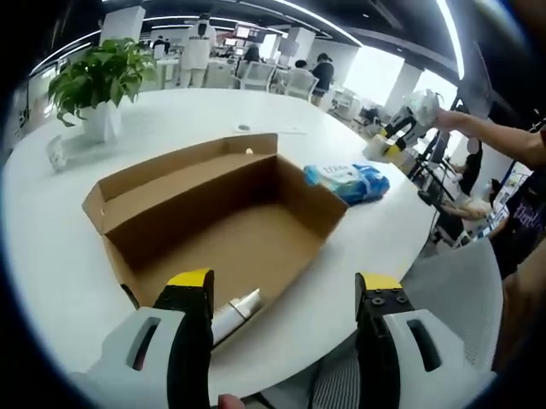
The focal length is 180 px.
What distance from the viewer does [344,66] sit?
428.6 cm

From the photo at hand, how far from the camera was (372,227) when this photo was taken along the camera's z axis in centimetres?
38.4

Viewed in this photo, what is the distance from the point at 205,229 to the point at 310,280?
0.180 meters

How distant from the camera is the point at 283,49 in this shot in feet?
9.300

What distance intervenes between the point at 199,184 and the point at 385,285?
0.215 meters

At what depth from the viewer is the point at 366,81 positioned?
4.081 m

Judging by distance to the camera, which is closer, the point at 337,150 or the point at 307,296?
the point at 307,296

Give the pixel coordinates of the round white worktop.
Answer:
(51,256)

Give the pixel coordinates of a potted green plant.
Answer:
(98, 81)

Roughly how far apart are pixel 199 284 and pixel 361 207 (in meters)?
0.422

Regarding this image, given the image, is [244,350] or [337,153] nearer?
[244,350]

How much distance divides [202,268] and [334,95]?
5.005m

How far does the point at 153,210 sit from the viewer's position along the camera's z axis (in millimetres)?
165

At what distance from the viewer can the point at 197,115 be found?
21.41 inches

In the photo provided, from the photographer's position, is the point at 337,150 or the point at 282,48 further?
the point at 282,48

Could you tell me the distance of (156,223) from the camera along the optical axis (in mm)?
176

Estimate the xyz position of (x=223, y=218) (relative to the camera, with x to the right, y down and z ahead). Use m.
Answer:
(-0.093, 0.034, 0.285)

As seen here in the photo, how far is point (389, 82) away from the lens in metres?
3.657

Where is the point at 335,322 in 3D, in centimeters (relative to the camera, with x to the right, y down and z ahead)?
(8.0, 18.3, 21.0)
